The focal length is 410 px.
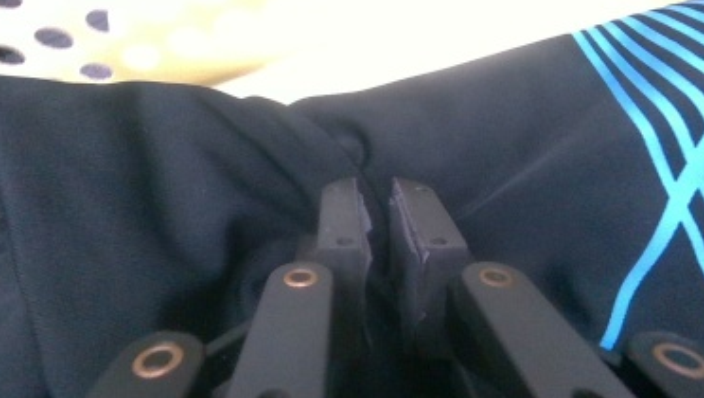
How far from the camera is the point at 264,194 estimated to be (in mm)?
113

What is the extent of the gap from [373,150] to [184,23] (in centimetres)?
6.4

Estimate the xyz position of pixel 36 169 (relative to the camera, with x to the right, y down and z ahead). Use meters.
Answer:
(-0.073, -0.007, 0.091)

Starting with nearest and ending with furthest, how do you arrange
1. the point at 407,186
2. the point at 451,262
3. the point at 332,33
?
the point at 451,262 → the point at 407,186 → the point at 332,33

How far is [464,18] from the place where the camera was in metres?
0.131

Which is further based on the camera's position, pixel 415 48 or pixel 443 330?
pixel 415 48

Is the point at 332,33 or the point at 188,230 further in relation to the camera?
the point at 332,33

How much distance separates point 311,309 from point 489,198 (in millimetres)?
72

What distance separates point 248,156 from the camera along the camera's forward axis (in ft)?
0.368

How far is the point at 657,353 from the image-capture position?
0.060 meters

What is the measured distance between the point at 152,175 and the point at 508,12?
0.385ft

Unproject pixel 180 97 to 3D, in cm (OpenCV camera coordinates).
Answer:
(-4.8, -2.8, 11.1)

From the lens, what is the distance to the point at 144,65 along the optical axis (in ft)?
0.333

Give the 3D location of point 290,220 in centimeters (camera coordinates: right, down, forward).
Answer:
(-1.7, 0.6, 11.5)

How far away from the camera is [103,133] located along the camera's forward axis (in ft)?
0.325

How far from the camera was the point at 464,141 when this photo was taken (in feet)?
0.378

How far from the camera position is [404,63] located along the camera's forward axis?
0.410 feet

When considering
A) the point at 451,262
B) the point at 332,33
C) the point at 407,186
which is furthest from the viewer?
the point at 332,33

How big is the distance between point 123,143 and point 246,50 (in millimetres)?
47

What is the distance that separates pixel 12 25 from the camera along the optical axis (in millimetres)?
98

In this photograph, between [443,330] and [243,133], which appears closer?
[443,330]

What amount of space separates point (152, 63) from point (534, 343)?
0.341 feet
